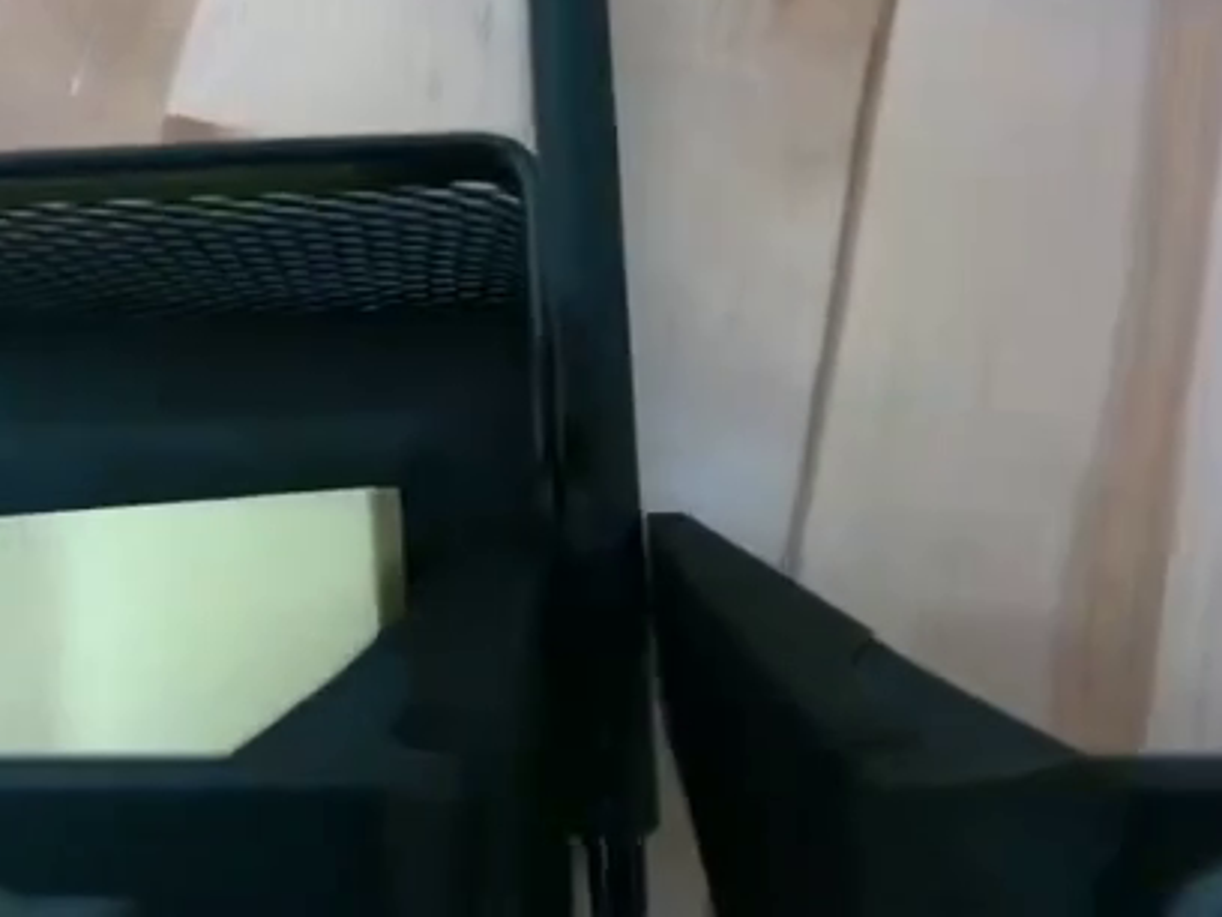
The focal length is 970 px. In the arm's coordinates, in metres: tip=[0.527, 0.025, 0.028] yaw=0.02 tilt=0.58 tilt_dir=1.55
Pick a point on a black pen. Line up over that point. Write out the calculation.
Black pen: pixel (570, 289)
Spot straight below the gripper: (595, 555)
Gap right in the image ≈ -0.003 m
Gap up in the image ≈ 0.029 m
Image right, in the arm's axes = (cos(yaw), sin(yaw)) = (cos(0.02), sin(0.02)) = (1.000, 0.020)
Image up, in the arm's axes = (-sin(yaw), cos(yaw)) = (-0.020, 1.000)
Move = gap right × image right + gap up × image up = -0.003 × (1.000, 0.020) + 0.029 × (-0.020, 1.000) = (-0.004, 0.029) m
Goal = tip + move = (0.527, 0.025) + (-0.004, 0.029) = (0.523, 0.054) m
Length of the move = √((-0.004)² + 0.029²) = 0.029 m
Lined up before moving (within 0.02 m)? 0.029 ≥ 0.02, so no
